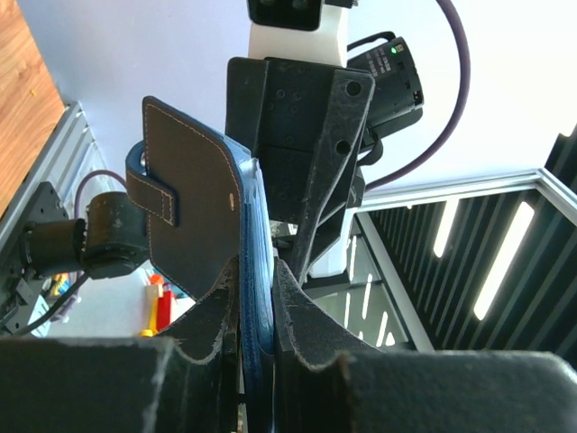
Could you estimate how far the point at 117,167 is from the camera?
29.01 inches

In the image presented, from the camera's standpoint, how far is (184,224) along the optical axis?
169mm

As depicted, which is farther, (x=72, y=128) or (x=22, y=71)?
(x=72, y=128)

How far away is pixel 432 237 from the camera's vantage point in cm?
396.3

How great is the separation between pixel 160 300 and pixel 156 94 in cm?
47.8

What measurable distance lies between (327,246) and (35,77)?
49.9 centimetres

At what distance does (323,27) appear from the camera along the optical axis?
0.214m

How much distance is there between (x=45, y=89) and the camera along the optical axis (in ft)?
1.733

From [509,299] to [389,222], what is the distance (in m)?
1.726

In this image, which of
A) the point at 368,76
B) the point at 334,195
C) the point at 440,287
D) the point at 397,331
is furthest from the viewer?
the point at 397,331

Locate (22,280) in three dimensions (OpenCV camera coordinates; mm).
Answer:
(-286, 69, 397)

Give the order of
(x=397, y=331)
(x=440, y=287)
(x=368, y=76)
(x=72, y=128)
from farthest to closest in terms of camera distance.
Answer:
(x=397, y=331)
(x=440, y=287)
(x=72, y=128)
(x=368, y=76)

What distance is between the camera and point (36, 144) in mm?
486

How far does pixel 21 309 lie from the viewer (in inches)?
15.30

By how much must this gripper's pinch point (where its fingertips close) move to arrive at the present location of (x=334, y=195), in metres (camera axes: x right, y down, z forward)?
(0.039, -0.031, 0.086)

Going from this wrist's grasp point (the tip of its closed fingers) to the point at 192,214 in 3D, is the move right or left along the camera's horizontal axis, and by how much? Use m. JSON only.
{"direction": "left", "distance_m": 0.029}

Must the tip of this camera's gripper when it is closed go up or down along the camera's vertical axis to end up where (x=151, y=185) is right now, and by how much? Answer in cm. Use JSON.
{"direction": "up", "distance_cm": 3.3}

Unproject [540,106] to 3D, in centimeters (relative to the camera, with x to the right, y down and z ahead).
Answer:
(48.5, -21.2, 78.3)

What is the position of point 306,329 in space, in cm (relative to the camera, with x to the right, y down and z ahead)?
(0.4, 2.4, 8.3)

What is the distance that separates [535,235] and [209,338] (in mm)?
3023

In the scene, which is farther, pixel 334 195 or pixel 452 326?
pixel 452 326

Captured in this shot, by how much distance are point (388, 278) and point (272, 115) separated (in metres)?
4.271

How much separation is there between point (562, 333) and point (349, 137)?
9.704 ft

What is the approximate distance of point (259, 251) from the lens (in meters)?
0.110

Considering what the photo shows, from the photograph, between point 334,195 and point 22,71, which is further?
point 22,71

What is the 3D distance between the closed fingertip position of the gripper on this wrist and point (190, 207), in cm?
4.0

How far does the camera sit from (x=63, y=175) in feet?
1.798
